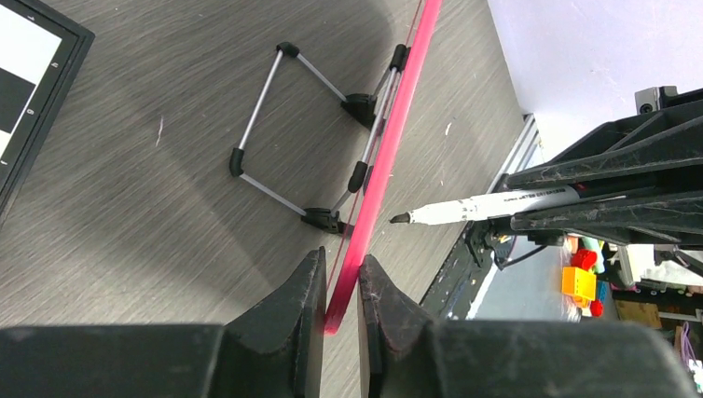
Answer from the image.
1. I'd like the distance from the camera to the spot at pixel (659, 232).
Close to 6.4 in.
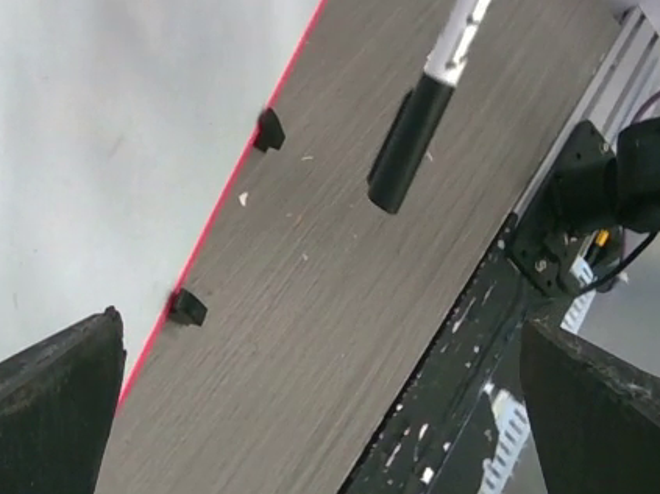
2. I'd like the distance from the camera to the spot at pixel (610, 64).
Close to 29.9 in.
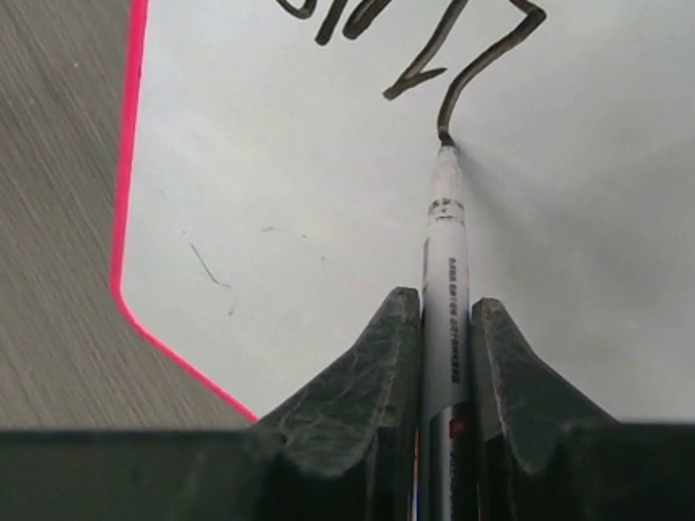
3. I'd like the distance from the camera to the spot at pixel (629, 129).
Close to 5.7 in.
